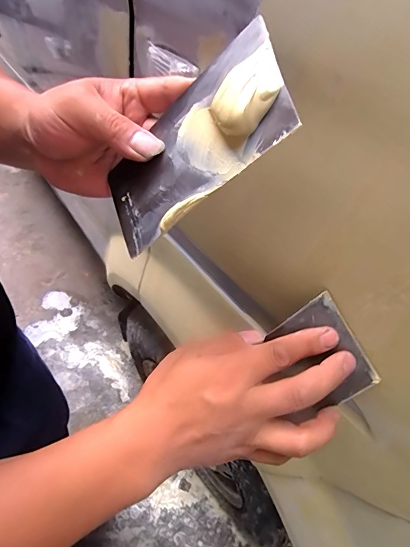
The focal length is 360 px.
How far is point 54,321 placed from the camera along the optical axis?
144.7 centimetres

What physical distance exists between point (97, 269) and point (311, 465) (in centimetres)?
138.1

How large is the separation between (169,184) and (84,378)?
1230 mm

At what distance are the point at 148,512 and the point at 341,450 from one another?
2.812ft

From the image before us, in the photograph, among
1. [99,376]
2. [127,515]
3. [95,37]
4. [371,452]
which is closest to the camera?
[371,452]

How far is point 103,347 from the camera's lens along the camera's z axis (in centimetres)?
136.8

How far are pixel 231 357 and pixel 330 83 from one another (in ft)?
0.59

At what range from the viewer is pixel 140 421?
0.805ft

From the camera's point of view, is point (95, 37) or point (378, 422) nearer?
point (378, 422)

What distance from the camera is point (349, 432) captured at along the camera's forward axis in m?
0.32

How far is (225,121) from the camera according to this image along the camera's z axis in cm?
18.6

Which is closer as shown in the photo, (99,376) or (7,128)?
(7,128)

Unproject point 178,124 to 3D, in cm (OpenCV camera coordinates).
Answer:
(-1.6, -9.2, 22.3)

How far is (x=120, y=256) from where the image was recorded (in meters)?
0.65

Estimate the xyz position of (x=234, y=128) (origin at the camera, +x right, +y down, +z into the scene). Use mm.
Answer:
(15, -74, 184)

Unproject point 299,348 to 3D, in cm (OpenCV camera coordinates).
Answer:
(6.5, 5.2, 25.0)

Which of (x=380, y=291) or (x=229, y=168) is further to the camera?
(x=380, y=291)

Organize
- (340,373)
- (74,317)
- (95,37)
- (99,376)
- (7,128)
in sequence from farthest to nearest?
(74,317) → (99,376) → (95,37) → (7,128) → (340,373)

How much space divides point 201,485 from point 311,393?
0.97 m

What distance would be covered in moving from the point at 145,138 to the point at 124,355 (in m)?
1.22

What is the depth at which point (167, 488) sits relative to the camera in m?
1.03

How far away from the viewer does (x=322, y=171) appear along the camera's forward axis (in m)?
0.23

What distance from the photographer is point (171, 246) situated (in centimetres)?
46.4
